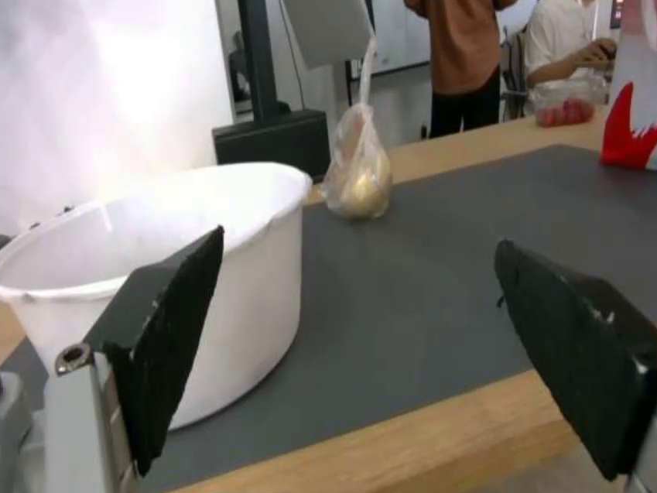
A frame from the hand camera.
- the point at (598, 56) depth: 162.4 cm
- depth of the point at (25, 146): 69.3 cm
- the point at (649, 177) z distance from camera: 48.4 cm
